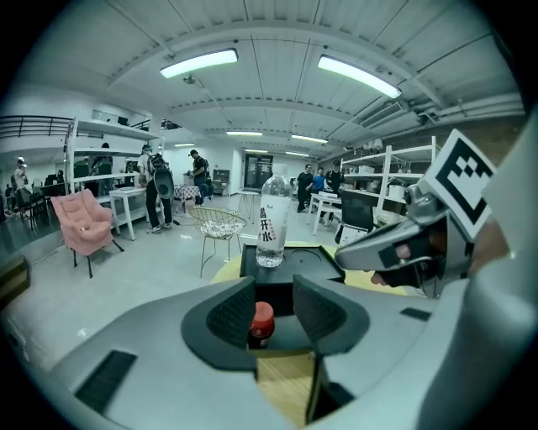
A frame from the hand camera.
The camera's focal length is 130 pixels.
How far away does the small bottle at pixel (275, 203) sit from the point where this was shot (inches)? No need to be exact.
around 9 inches

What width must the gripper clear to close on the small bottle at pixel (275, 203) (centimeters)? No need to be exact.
around 5 centimeters

